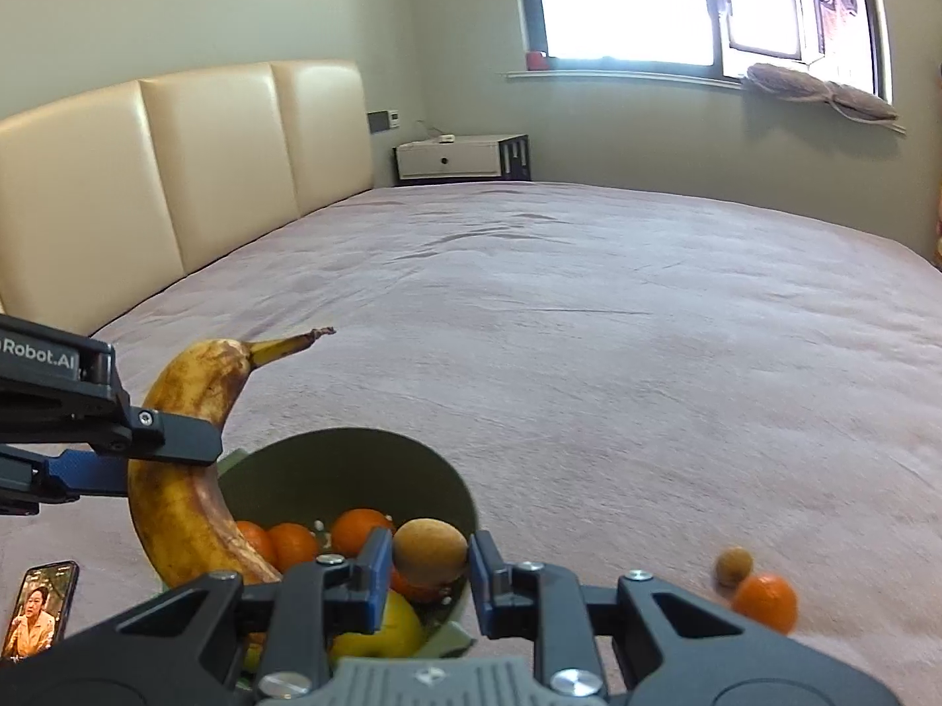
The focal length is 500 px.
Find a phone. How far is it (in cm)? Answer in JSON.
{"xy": [43, 598], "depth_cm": 32.0}
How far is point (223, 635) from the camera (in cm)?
7.3
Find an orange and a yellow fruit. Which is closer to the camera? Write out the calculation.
Orange: pixel (763, 598), depth ~ 23.3 cm
Yellow fruit: pixel (430, 551), depth ~ 13.2 cm
Compare the depths: 13.2 < 23.3
Closer to the camera: yellow fruit
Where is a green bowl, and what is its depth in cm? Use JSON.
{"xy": [312, 476], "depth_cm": 35.5}
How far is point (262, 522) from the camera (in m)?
0.347
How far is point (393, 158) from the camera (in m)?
1.917
